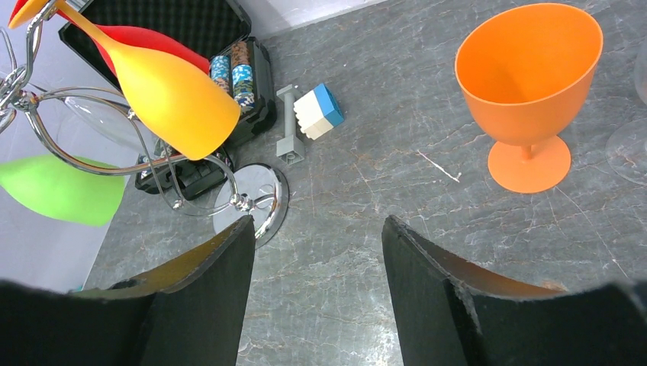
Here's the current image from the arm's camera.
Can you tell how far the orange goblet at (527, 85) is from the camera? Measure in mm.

283

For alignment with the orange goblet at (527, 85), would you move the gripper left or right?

right

